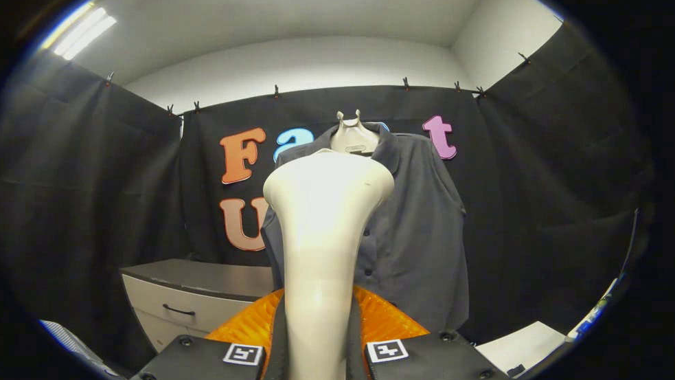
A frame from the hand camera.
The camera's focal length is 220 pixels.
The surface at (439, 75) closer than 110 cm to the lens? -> no
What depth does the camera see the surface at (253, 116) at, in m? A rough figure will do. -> 1.28 m
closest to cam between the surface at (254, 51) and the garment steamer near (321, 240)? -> the garment steamer near (321, 240)
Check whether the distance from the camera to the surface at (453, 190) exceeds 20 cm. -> yes
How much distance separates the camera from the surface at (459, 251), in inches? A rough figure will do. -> 19 in
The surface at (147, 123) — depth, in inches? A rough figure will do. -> 37 in
